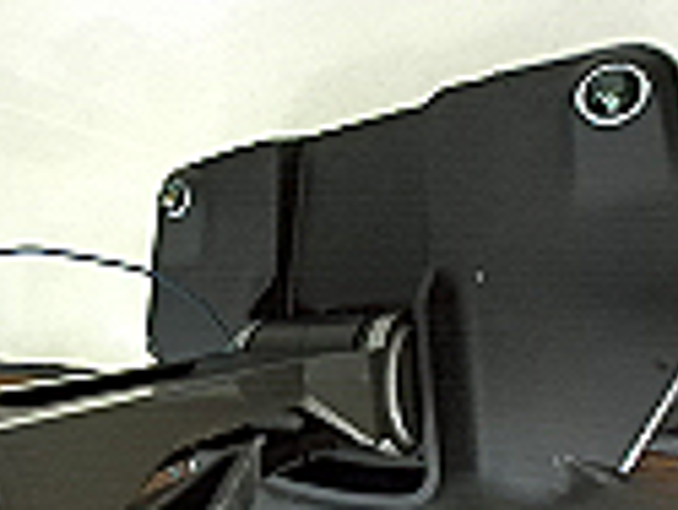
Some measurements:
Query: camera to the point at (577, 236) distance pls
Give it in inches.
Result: About 16.8 in
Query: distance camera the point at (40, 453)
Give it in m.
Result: About 0.186 m
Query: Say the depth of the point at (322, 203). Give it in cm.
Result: About 61.5 cm
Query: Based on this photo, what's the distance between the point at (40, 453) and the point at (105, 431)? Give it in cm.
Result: About 2.8 cm
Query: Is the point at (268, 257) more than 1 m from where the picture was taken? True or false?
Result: False
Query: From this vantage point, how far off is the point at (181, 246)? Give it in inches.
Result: About 26.7 in
